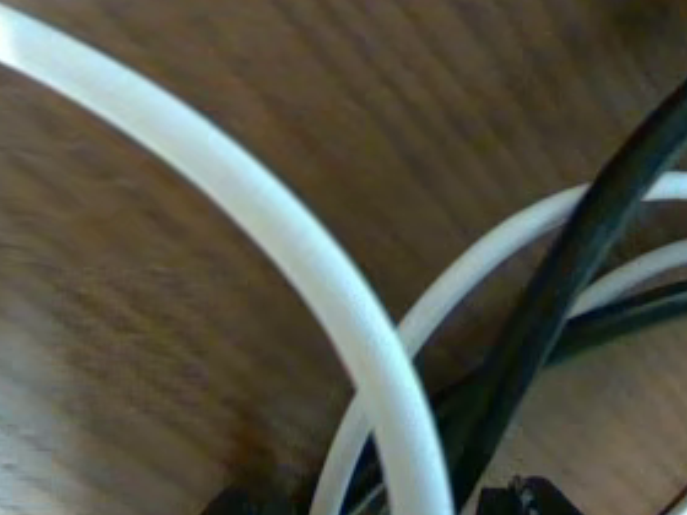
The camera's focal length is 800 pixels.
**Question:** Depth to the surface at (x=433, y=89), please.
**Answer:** Maybe 8.0 centimeters.

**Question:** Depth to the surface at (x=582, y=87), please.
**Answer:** Maybe 8.4 centimeters.

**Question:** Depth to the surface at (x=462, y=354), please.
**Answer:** Maybe 9.5 centimeters.

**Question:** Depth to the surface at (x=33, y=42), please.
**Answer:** Maybe 6.5 centimeters.

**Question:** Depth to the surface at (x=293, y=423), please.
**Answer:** Maybe 9.4 centimeters.

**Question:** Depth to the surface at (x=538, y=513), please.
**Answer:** Maybe 7.7 centimeters.

